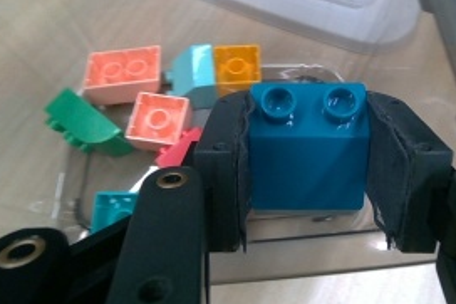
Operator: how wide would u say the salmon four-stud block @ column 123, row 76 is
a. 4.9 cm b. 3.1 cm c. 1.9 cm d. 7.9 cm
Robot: a
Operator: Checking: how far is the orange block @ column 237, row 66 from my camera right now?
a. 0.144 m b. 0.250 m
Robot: b
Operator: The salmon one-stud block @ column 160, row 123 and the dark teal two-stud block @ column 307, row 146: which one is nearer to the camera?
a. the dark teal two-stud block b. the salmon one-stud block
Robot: a
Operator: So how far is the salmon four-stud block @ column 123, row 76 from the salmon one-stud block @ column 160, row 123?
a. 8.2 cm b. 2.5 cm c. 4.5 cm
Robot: c
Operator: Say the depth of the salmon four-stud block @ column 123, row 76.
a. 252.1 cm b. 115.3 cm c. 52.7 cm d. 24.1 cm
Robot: d
